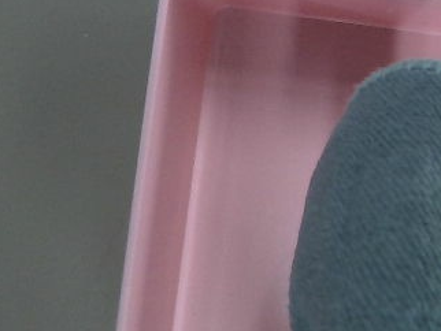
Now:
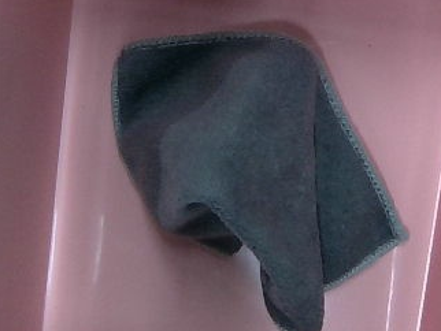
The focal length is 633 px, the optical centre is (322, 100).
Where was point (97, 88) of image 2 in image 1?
[226, 156]
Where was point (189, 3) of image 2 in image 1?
[309, 80]
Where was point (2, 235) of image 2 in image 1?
[157, 293]
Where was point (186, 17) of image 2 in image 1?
[306, 92]
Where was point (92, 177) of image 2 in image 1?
[219, 237]
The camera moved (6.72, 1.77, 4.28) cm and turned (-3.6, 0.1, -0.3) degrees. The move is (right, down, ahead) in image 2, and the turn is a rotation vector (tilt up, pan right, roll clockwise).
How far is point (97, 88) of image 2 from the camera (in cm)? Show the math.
Same point in image 1: (226, 156)
Lens distortion: small
Without the rotation = (226, 156) rotated by (3.6, -0.1, 0.3) degrees = (225, 116)
Shift in x = 225 − 97 = 128 px
Pixels from centre = 225 − 322 = -97 px
Depth = (focal length × move right − pixels from centre × move ahead) / shift = (633 × 6.72 − (-97) × 4.28) / 128 = (4253.76 − (-415.16)) / 128 = 4668.92 / 128 = 36.5 cm
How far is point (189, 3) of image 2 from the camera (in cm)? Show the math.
Same point in image 1: (309, 80)
Lens distortion: small
Without the rotation = (309, 80) rotated by (3.6, -0.1, 0.3) degrees = (308, 40)
Shift in x = 308 − 189 = 119 px
Pixels from centre = 308 − 322 = -14 px
Depth = (focal length × move right − pixels from centre × move ahead) / shift = (633 × 6.72 − (-14) × 4.28) / 119 = (4253.76 − (-59.92)) / 119 = 4313.68 / 119 = 36.2 cm
